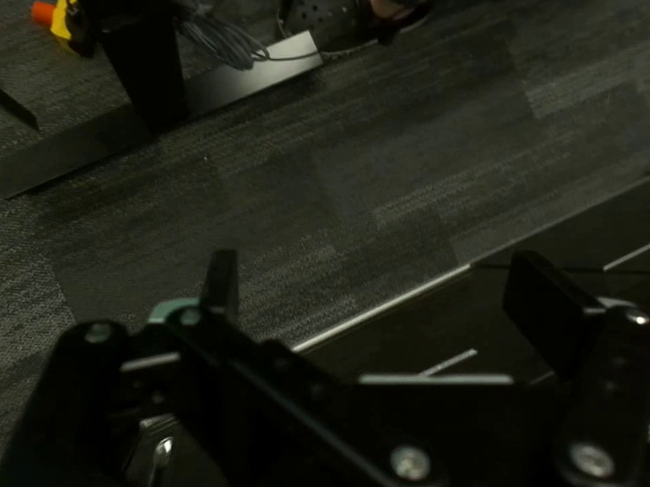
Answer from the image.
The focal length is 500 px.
Can you tell how far the point at 276,368 is from the camera? Write numbers in words. Answer: nine centimetres
How much distance lies between the point at 586,364 and the point at 276,368, point to point? Write numbers in words. Answer: six centimetres
Tell me the distance from the viewpoint to the point at 580,393. Write numbers in words. Answer: nine centimetres
Depth-wise, which is further back, the point at 191,329 or the point at 491,450? Answer: the point at 191,329
For the log: distance between the point at 191,329 and the point at 491,450? Write numbers in words. Answer: six centimetres
From the viewpoint of this shot, is the point at 483,410 under 20 centimetres away? Reply YES or NO. Answer: YES
What's the camera depth reading for the point at 446,421? Write numbers in words. Answer: nine centimetres
